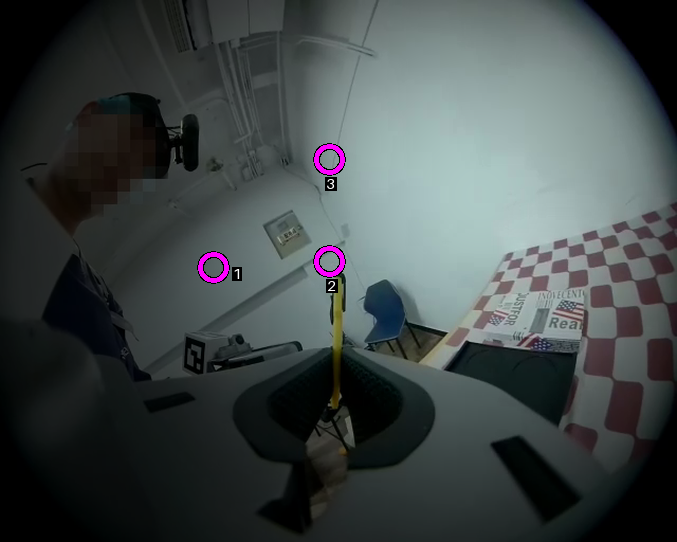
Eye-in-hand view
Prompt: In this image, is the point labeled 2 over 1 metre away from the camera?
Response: Yep.

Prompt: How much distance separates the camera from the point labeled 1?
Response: Approx. 1.82 metres.

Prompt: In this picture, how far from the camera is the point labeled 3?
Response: Approx. 1.46 metres.

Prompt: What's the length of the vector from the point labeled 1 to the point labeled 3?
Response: Approx. 1.96 metres.

